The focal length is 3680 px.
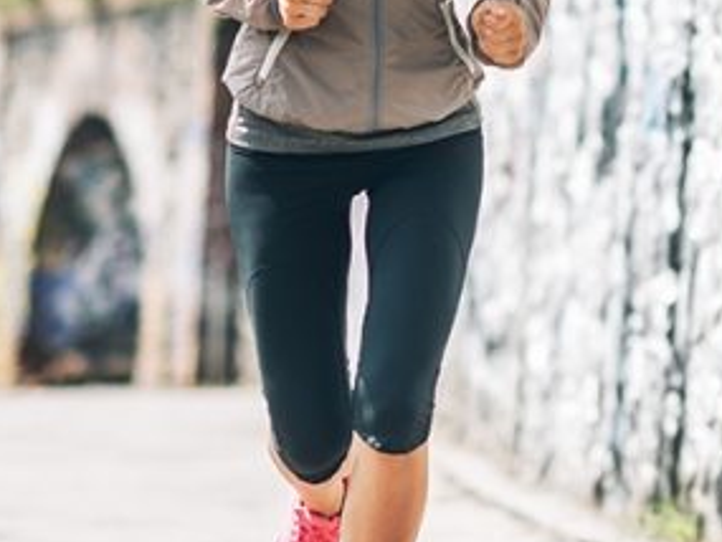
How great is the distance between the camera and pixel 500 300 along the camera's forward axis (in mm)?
13560

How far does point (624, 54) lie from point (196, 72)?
56.4 ft

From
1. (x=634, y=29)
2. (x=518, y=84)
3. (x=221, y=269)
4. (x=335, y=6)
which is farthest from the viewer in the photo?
(x=221, y=269)

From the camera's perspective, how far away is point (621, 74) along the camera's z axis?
1150 centimetres

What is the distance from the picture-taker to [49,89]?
3234 centimetres

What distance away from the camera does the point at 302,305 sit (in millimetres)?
6679

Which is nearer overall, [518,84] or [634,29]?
[634,29]

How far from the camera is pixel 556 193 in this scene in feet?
41.1

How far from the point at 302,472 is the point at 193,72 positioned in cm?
2188

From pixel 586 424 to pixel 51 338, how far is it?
69.3 feet

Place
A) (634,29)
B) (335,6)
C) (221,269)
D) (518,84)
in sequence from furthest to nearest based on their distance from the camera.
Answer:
(221,269) → (518,84) → (634,29) → (335,6)

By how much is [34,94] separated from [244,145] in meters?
26.3

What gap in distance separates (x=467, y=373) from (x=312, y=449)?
7551 mm

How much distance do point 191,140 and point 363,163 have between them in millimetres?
22410

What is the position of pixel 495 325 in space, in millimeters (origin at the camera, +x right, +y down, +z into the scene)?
(496, 202, 13635)

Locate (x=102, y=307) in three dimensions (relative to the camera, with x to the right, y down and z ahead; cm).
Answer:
(-222, 31, 3213)

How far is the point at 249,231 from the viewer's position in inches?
262

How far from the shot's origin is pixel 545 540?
10.4 meters

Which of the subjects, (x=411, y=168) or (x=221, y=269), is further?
(x=221, y=269)

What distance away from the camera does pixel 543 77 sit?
13.0 m

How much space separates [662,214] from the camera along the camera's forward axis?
34.6 feet

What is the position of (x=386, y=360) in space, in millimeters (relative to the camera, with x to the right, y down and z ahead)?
(45, 157, 6467)

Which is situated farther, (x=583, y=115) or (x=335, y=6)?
(x=583, y=115)
